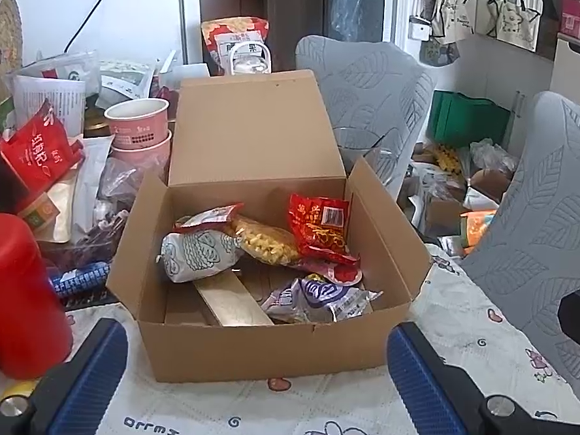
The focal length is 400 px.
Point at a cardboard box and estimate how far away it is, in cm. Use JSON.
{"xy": [253, 140], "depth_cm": 55.0}
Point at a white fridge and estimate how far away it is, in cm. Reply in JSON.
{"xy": [147, 7], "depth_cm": 92.1}
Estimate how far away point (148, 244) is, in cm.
38.5
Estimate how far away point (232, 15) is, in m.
3.577
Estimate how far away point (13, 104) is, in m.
0.593
